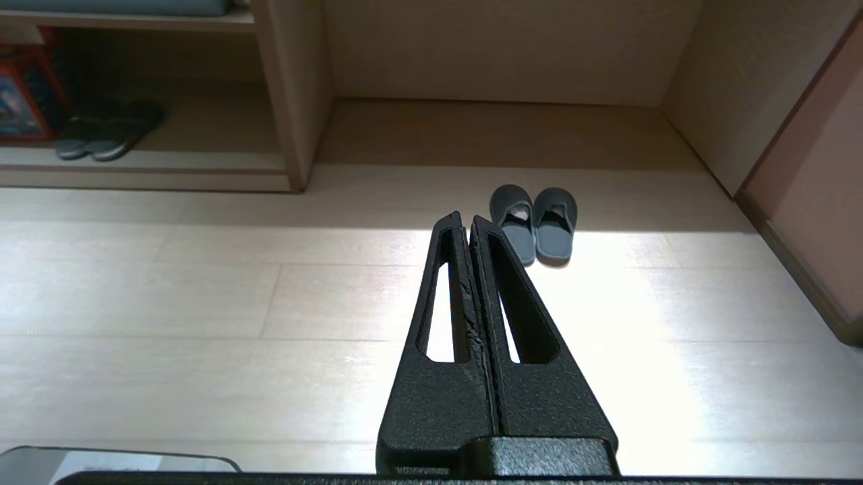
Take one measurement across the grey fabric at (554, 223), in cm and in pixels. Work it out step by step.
Real size ≈ 9.9 cm
Edges: (534, 223), (575, 223)
Size in the image = 575 - 534 = 41 px
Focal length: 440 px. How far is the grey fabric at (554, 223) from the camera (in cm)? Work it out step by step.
Depth = focal length × real size / size in the image = 440 × 9.9 / 41 = 106.2 cm
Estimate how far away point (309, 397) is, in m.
0.76
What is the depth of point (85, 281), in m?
0.92
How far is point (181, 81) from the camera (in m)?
1.41
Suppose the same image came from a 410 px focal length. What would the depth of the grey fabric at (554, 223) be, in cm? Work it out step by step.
Depth = focal length × real size / size in the image = 410 × 9.9 / 41 = 99.0 cm
